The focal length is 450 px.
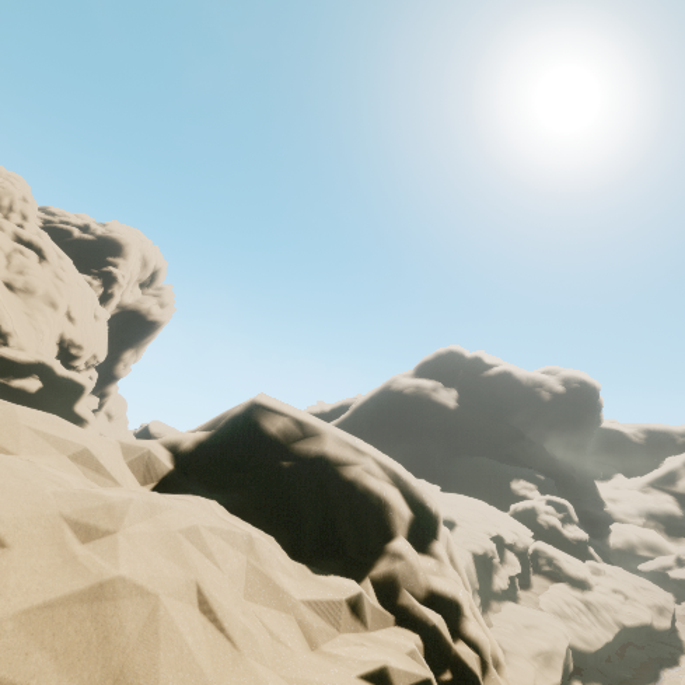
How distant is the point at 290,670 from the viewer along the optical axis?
3244 millimetres

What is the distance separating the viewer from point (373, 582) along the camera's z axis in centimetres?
512

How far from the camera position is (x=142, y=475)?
4893 millimetres

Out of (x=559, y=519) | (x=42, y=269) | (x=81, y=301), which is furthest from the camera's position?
(x=559, y=519)

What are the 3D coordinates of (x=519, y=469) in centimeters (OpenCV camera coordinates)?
(2531, 1863, 6350)

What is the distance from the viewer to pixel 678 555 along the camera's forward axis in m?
54.0

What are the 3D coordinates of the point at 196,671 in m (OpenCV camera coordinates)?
(-0.90, 2.04, 2.59)

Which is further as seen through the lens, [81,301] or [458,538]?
[81,301]

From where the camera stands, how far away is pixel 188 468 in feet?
18.3

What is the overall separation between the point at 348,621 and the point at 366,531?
148 centimetres

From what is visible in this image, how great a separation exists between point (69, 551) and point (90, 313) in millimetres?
53280

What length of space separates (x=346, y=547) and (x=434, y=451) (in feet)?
214

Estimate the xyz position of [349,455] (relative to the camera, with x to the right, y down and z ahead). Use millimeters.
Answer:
(99, 1620, 6164)

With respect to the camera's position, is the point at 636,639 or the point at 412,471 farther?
the point at 412,471

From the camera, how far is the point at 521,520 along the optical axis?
50.4 metres

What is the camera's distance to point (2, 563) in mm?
2241

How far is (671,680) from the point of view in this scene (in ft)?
107

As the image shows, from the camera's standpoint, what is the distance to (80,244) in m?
63.7

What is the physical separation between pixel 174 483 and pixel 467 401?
78449mm

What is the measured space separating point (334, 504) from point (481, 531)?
36.9m

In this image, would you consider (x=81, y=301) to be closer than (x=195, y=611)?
No

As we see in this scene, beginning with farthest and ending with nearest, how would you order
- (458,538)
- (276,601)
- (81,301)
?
(81,301), (458,538), (276,601)

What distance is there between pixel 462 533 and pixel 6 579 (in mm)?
39264
